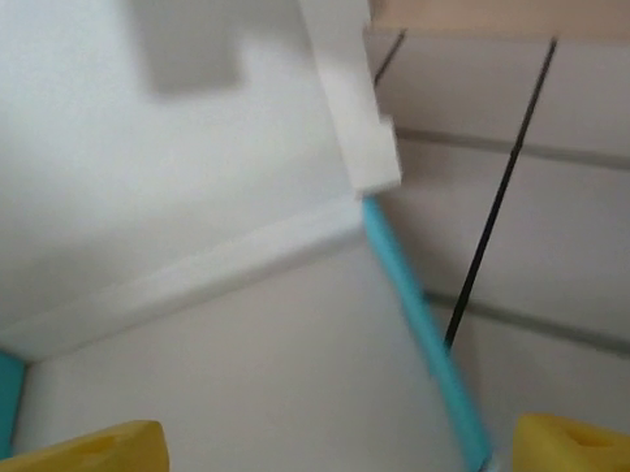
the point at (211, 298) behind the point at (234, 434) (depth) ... 4.8 centimeters
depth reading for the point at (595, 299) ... 21.2 centimeters
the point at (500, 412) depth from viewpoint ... 19.4 centimeters
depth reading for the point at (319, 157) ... 22.3 centimeters
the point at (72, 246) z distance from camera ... 22.6 centimeters
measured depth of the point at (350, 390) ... 21.5 centimeters
